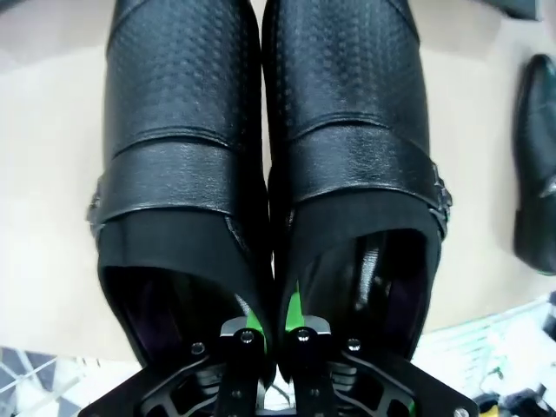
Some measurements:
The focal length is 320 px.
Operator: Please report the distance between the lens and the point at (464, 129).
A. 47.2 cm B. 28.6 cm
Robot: B
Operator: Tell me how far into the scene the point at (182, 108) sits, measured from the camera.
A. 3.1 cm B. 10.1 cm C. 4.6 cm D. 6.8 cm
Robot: B
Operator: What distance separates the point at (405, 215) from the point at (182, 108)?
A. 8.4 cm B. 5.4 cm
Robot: A
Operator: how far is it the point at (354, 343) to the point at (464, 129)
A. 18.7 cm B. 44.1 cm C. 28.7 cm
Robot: C
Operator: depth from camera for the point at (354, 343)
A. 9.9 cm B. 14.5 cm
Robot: A
